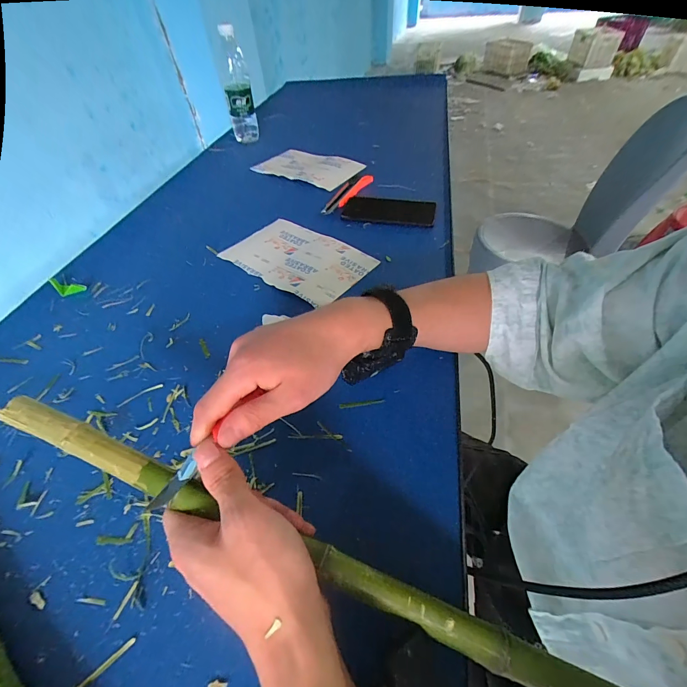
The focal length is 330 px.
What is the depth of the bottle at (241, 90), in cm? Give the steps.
Edges: (225, 23), (248, 144)
Physical span: about 30.2 cm
Span in pixels = sqrt((248 - 225)^2 + (144 - 23)^2) = 123 px
Distance from the camera = focal length * physical span / span in pixels = 330 * 30.2 / 123 = 81.0 cm
